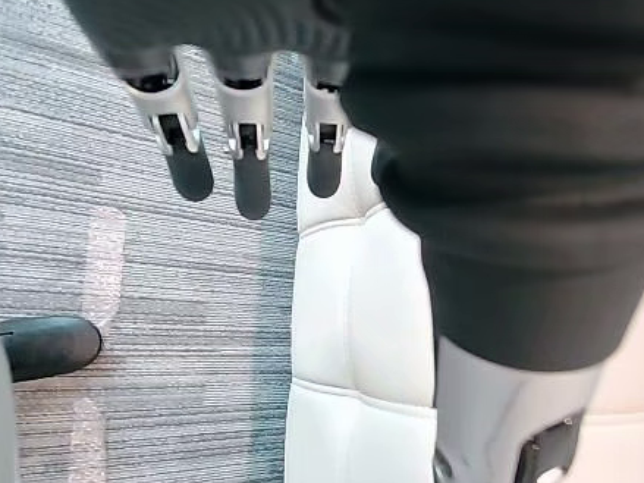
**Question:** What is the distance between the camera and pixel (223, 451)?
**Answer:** 56.0cm.

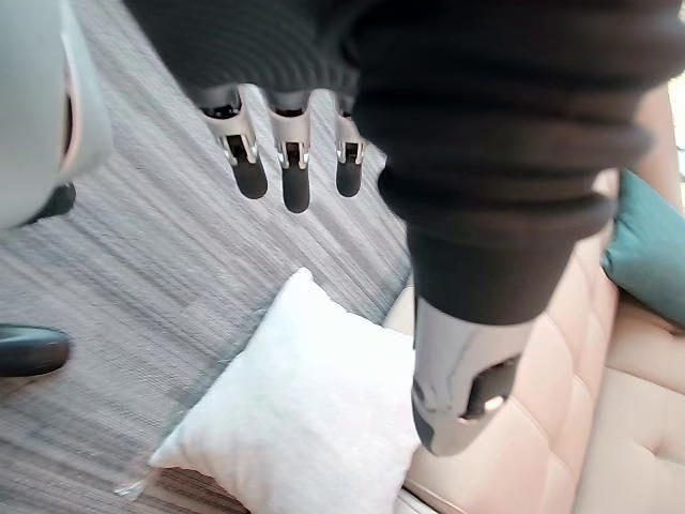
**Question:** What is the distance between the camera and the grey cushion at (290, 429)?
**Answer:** 47.9cm.

